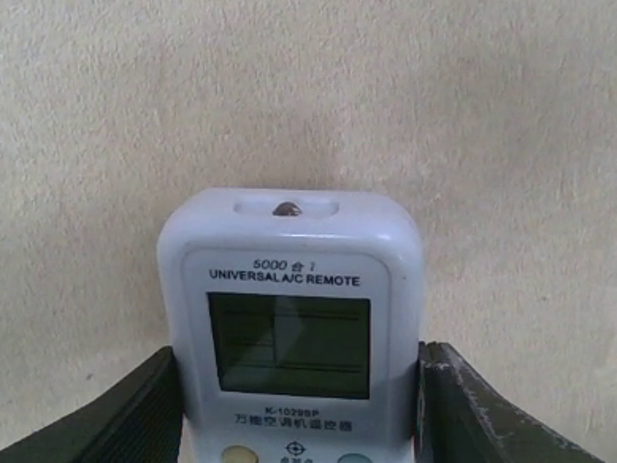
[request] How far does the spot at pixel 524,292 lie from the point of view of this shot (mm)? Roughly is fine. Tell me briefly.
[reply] 180 mm.
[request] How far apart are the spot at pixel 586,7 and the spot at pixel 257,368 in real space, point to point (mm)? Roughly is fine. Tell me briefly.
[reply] About 111 mm, straight-line.
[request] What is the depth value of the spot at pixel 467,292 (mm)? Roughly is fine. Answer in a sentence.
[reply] The depth is 177 mm.
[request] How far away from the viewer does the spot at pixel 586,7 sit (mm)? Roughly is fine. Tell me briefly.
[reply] Depth: 156 mm.
